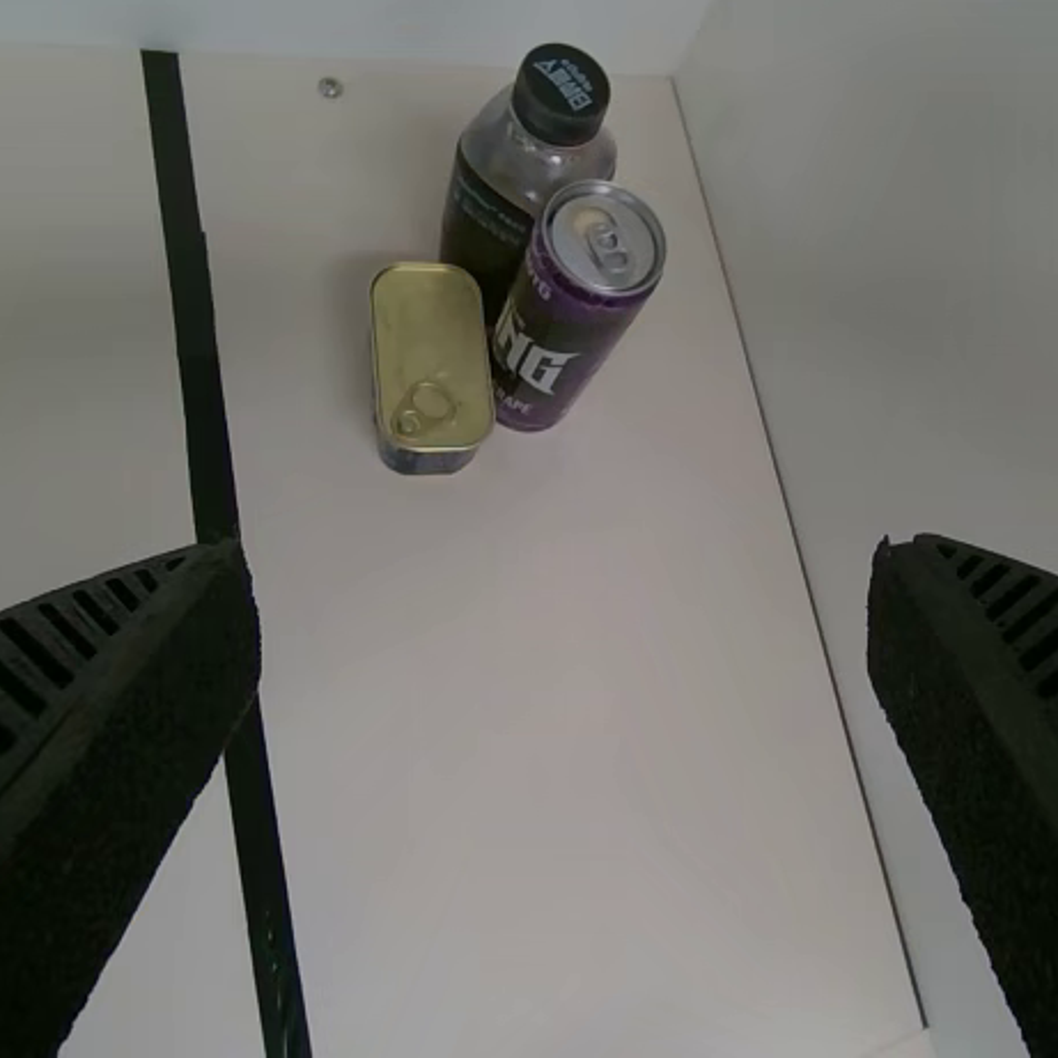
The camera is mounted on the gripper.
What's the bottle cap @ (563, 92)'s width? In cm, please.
About 3.7 cm.
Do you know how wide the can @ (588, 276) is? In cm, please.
5.2 cm, roughly.
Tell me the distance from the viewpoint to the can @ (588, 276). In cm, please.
The depth is 36.7 cm.
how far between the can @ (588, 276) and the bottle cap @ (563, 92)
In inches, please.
Approximately 3.1 in.
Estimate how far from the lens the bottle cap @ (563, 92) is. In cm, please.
Estimated at 37.1 cm.
